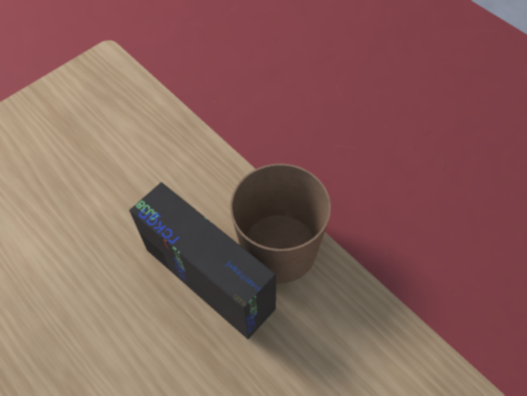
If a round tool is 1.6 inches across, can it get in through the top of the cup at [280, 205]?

Yes.

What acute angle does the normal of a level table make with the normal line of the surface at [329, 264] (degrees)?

0 deg.

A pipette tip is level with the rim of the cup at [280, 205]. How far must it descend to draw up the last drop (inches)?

2.7 inches.

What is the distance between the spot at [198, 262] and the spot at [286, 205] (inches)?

4.2 inches.

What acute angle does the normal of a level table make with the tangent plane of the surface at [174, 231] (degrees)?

90 deg.

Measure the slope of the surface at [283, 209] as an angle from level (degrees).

86 deg.

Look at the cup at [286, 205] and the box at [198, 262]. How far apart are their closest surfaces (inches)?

0.2 inches.

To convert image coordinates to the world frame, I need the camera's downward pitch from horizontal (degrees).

59 deg.

